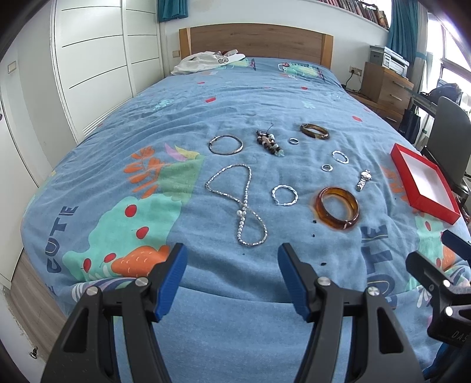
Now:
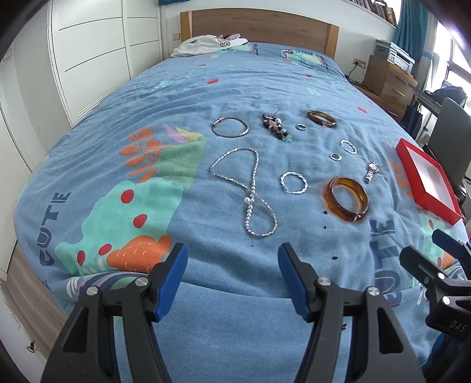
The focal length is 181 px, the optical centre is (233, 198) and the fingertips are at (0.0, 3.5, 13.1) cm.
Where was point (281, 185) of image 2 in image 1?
[272, 198]
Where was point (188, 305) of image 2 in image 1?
[182, 306]
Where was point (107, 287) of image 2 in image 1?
[108, 289]
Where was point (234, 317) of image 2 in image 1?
[224, 318]
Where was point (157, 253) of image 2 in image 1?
[157, 260]
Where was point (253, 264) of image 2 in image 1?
[244, 270]
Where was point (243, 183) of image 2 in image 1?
[236, 197]
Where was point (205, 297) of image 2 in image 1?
[197, 299]
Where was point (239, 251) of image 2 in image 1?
[231, 258]
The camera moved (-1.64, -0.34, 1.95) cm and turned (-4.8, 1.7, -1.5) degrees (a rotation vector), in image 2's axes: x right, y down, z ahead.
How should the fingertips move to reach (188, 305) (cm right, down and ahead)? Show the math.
Same point in image 1: (182, 306)
Lens distortion: too large to triangulate
Depth ≈ 14.4 cm
Right of the camera ≈ -4.1 cm
Down from the camera ≈ 10.0 cm
From the fingertips = (right, down, depth) - fingertips = (-4.1, 10.0, 14.4) - (0.0, 3.5, 13.1) = (-4.1, 6.5, 1.3) cm
If I closed now, would that point be between the fingertips? no
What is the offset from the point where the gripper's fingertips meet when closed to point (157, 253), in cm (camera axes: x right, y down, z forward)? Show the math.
Same point in image 1: (157, 260)
Lens distortion: too large to triangulate
Depth ≈ 17.6 cm
Right of the camera ≈ -8.1 cm
Down from the camera ≈ 5.9 cm
From the fingertips = (right, down, depth) - fingertips = (-8.1, 5.9, 17.6) - (0.0, 3.5, 13.1) = (-8.1, 2.4, 4.5) cm
If I closed now, would that point be between the fingertips? no
